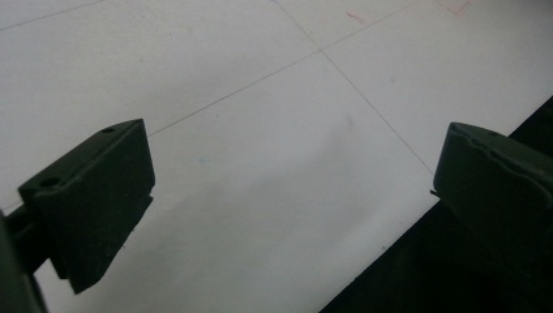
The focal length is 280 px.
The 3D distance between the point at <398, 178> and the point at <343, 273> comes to 5.7 cm.
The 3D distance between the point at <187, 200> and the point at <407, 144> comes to 11.9 cm.
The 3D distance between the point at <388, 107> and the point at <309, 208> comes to 7.9 cm.
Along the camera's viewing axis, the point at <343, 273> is 12.3 cm out.
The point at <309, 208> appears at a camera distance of 13.2 cm.
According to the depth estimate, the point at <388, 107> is 16.4 cm from the camera.
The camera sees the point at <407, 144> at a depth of 15.6 cm.
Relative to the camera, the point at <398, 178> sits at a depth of 14.6 cm.
